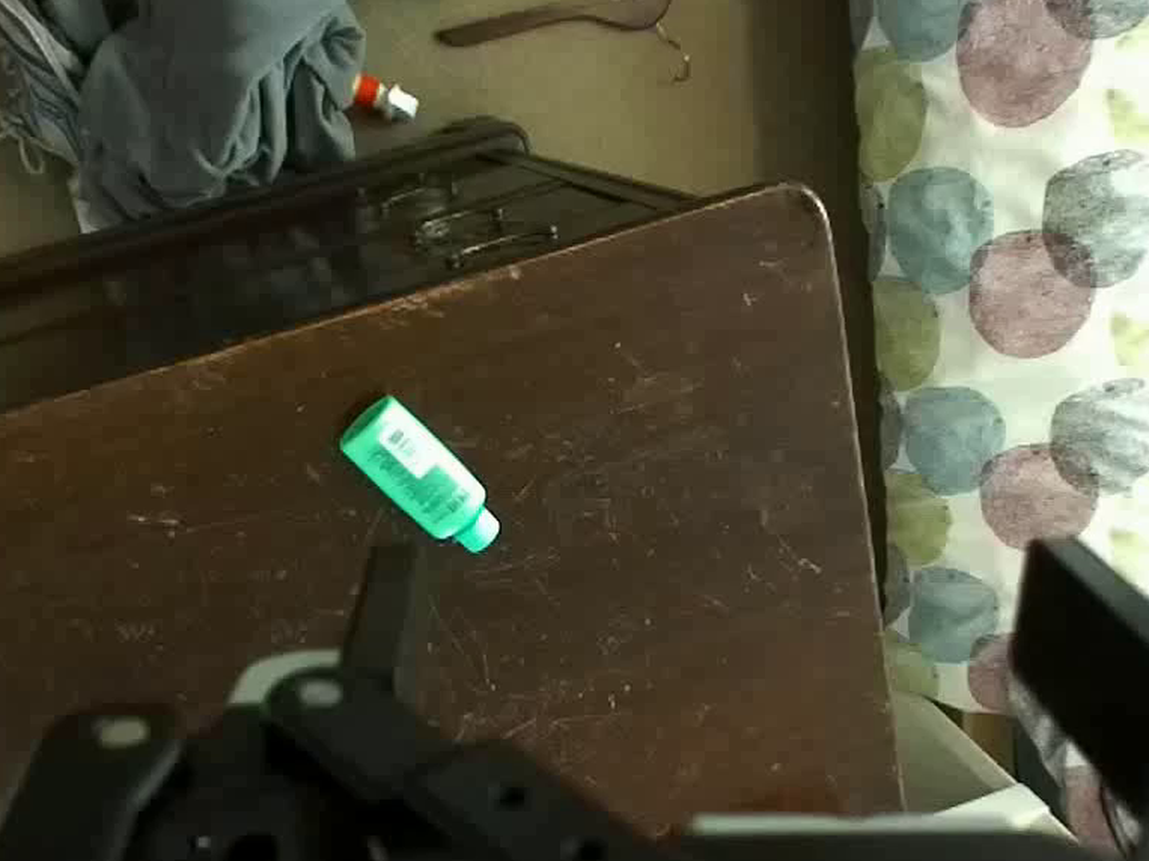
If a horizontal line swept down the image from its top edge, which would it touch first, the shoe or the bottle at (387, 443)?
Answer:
the shoe
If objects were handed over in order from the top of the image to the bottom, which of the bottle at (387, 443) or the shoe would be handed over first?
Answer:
the shoe
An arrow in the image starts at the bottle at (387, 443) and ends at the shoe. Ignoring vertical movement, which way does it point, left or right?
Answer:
left
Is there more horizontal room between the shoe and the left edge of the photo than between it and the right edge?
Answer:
no
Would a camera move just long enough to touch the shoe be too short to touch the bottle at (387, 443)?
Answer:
no
